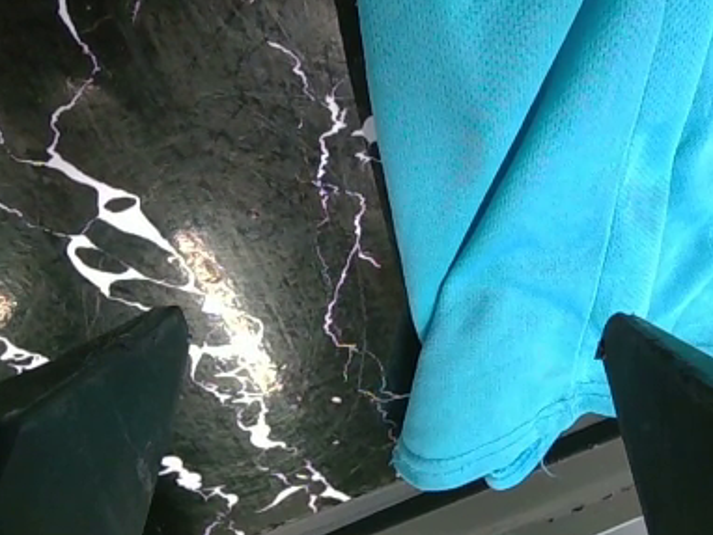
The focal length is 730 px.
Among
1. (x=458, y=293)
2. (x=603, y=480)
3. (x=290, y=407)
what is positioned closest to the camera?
(x=458, y=293)

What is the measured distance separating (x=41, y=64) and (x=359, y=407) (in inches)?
6.83

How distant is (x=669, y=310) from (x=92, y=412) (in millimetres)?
237

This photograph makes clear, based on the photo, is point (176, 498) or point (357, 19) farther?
point (176, 498)

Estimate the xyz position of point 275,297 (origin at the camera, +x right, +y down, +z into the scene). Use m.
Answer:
(-0.024, 0.009, 0.224)

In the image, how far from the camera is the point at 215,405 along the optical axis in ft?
0.836

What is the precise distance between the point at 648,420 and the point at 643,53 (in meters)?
0.088

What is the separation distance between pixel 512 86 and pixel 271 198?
0.070 metres

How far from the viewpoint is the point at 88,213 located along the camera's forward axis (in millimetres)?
183

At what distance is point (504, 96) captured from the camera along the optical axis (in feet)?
0.541

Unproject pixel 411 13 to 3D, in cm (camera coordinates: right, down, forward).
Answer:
(1.1, -5.2, 14.7)

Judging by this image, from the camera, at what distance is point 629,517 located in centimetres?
45.3

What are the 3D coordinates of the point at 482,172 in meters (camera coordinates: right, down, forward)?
(0.032, -0.025, 0.184)

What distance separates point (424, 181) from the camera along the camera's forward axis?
0.610ft

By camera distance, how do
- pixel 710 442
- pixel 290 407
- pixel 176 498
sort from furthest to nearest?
pixel 176 498 > pixel 290 407 > pixel 710 442

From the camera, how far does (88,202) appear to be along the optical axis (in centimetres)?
18.1

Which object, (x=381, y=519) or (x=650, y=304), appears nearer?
(x=650, y=304)

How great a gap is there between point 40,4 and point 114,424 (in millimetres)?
85

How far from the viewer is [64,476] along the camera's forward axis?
0.100 meters

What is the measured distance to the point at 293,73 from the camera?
170 mm

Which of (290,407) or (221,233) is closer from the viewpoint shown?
(221,233)

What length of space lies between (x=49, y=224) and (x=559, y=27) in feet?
0.424

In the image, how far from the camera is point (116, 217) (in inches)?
7.34
